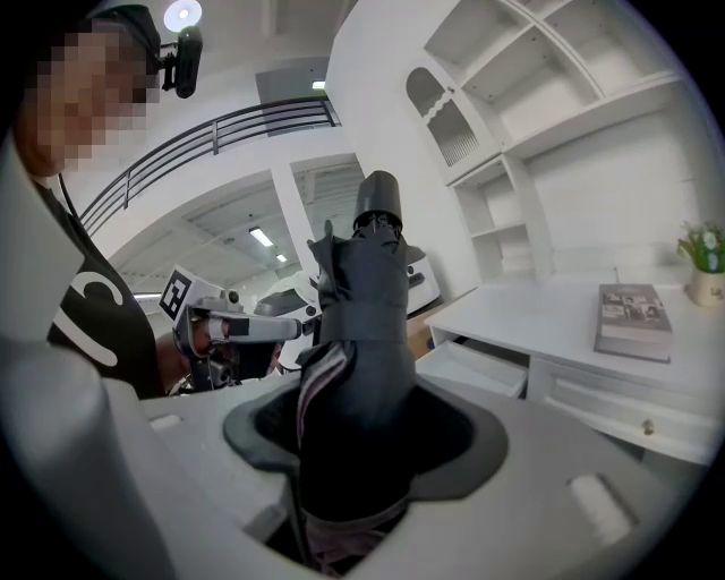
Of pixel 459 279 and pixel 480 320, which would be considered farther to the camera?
pixel 459 279

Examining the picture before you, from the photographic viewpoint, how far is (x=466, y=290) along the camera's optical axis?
1137 mm

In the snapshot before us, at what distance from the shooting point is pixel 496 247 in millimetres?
785

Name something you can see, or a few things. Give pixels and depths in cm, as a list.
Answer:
- umbrella (369, 330): 8.9 cm

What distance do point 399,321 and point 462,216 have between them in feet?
2.73

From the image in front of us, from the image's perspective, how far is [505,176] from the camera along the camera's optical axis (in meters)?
0.60

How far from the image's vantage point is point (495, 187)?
676mm

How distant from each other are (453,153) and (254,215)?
318.8 cm

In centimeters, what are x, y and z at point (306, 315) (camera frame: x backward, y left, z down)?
(-86.1, 29.9, 13.9)

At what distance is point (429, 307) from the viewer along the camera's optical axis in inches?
45.22

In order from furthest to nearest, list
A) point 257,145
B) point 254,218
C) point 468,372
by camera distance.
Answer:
point 254,218, point 257,145, point 468,372

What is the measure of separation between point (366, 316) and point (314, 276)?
906 millimetres

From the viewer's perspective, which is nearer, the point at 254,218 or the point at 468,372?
the point at 468,372

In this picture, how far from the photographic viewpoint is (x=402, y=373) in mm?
88

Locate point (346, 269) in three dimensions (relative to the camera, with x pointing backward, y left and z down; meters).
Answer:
(-0.098, 0.010, -0.011)

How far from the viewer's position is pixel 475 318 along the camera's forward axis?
0.52m

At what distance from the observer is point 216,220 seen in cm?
217.6

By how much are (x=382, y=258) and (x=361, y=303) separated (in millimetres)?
29
